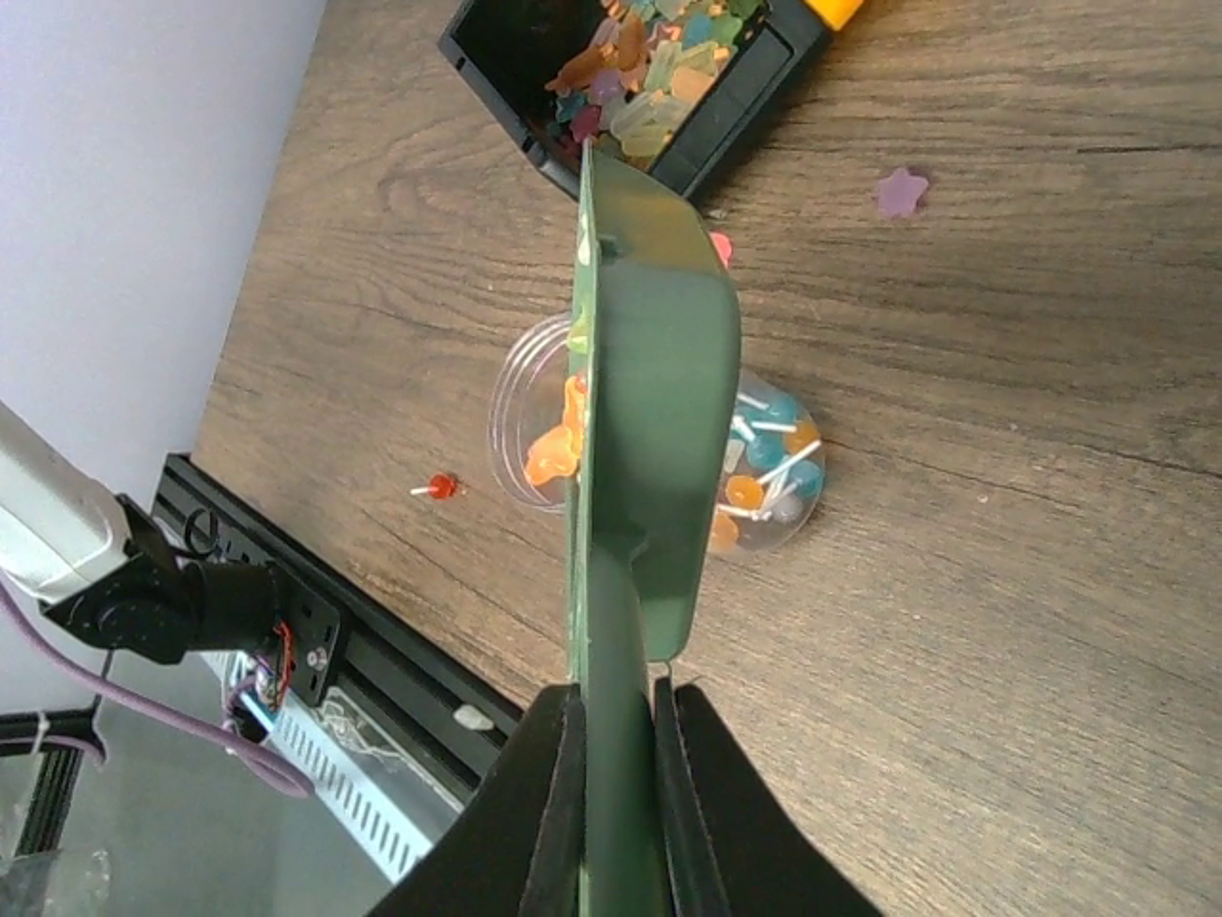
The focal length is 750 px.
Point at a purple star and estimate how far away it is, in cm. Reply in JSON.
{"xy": [902, 190], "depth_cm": 30.4}
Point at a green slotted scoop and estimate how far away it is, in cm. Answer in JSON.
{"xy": [655, 304], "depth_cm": 10.6}
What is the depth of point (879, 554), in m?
0.286
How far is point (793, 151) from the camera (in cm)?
34.1
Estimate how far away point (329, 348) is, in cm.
58.6
